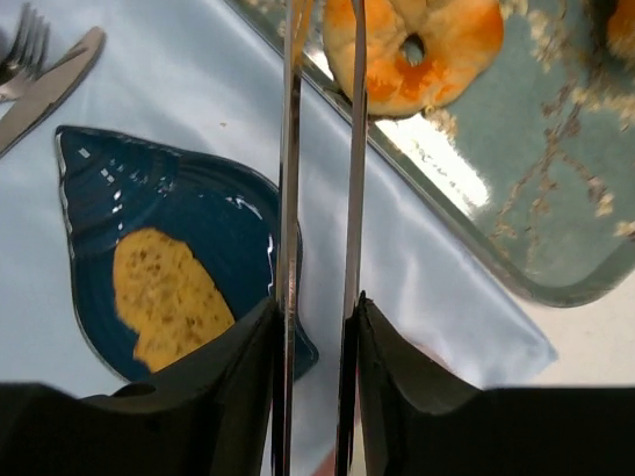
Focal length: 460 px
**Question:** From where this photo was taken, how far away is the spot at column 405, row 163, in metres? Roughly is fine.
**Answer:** 0.30

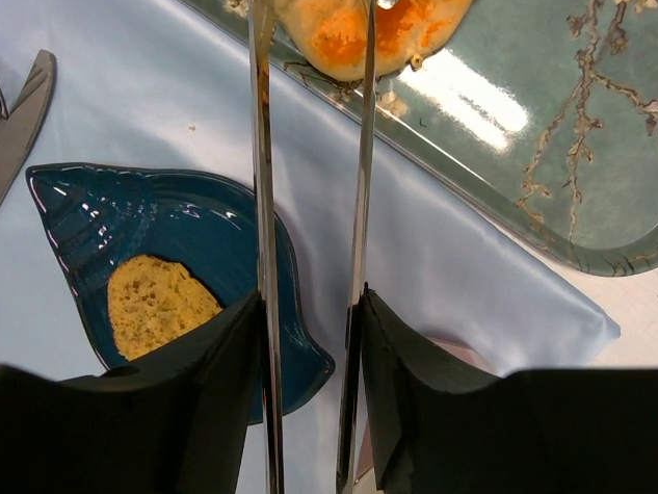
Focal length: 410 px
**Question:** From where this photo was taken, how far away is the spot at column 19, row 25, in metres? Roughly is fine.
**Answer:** 0.25

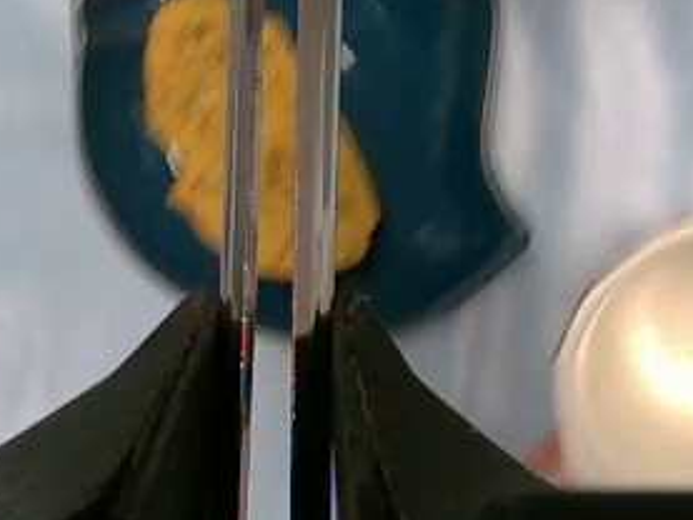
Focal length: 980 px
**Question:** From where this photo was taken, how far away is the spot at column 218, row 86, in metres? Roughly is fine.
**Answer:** 0.32

